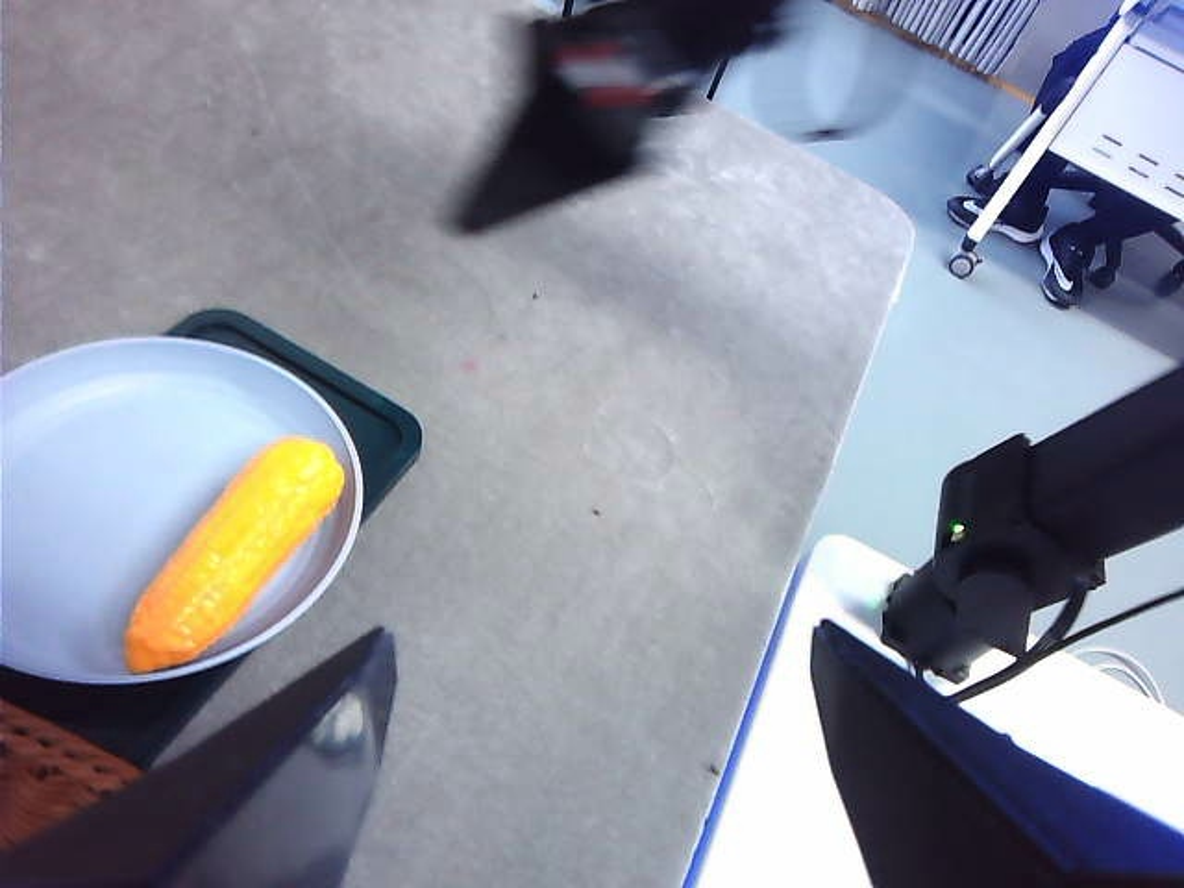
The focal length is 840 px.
[request] Give the true size of the corn along its longest axis.
[reply] 5.3 inches
[request] For the corn, is its width over 0.76 inches?
[reply] yes
[request] Find the depth of the plate.
[reply] 18.0 inches
[request] Please compute the straight-line distance between the corn @ column 235, row 552 and the plate @ column 113, row 444.
[reply] 4.7 inches
